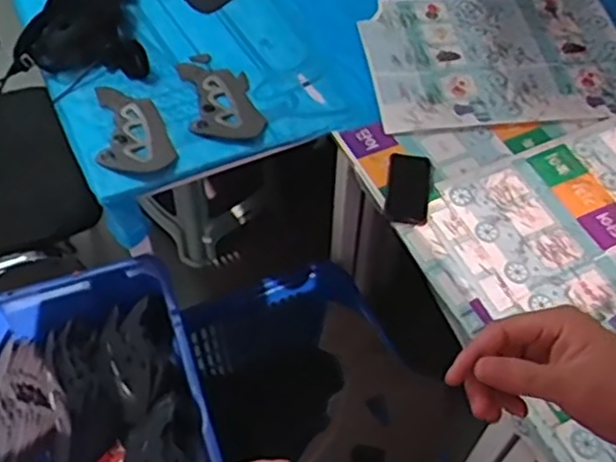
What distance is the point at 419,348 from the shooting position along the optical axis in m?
1.694

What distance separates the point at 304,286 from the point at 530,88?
0.663 meters

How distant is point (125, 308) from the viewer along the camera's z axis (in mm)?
1359

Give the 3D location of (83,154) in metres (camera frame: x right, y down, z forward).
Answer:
(-0.393, -0.134, 1.229)

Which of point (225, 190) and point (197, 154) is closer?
point (197, 154)

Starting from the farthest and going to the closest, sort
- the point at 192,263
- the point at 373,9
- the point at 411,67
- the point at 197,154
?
1. the point at 192,263
2. the point at 373,9
3. the point at 411,67
4. the point at 197,154

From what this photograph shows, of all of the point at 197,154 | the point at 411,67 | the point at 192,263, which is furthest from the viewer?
the point at 192,263

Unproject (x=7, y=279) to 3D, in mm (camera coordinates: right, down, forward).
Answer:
(-763, 124, 1790)

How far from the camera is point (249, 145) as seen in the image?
1.264 m

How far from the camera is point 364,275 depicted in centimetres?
162.3

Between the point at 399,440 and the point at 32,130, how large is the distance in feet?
5.179

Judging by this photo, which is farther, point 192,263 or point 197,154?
point 192,263

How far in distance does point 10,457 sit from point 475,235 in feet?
2.923

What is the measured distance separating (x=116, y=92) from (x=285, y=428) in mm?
894

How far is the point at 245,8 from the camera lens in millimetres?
1510

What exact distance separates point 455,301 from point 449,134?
0.371m

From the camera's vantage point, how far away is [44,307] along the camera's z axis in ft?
4.320

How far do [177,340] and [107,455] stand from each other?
0.811 feet

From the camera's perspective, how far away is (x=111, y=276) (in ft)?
4.401

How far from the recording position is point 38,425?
125.2 centimetres

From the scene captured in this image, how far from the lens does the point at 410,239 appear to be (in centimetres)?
116.3

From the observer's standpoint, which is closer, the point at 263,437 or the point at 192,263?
the point at 263,437

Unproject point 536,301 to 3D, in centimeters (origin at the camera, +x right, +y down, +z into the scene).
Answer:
(36.3, 11.2, 109.5)
